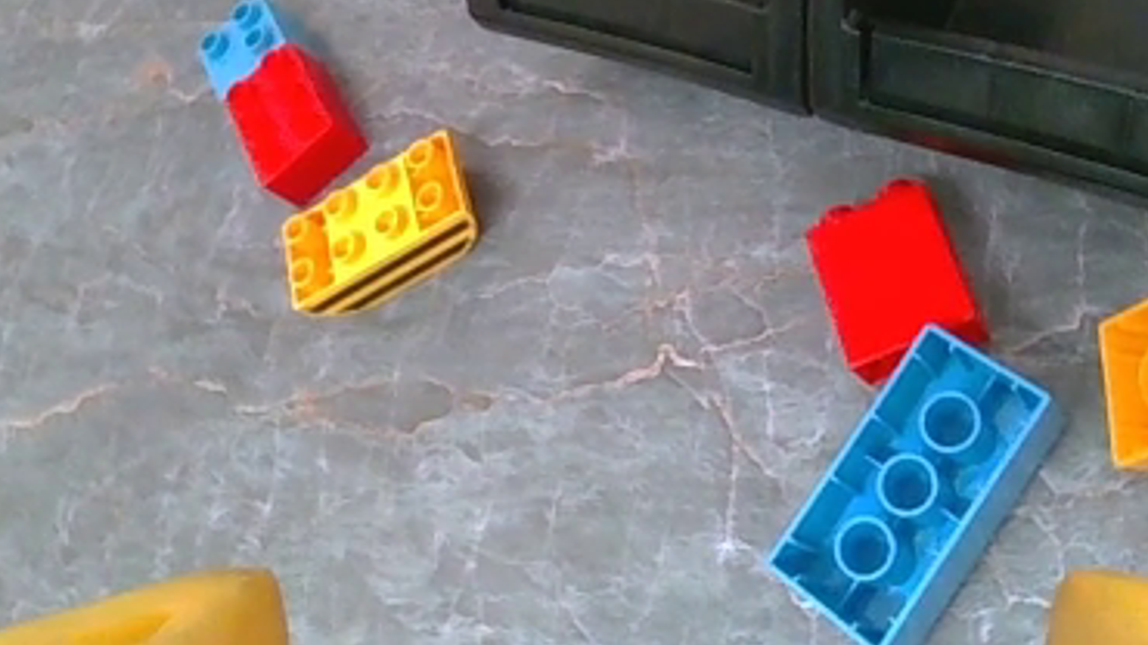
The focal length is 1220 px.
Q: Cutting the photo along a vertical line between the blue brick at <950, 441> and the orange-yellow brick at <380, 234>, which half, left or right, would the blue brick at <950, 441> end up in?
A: right
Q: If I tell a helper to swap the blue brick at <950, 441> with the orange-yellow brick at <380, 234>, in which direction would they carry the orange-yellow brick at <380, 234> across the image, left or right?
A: right
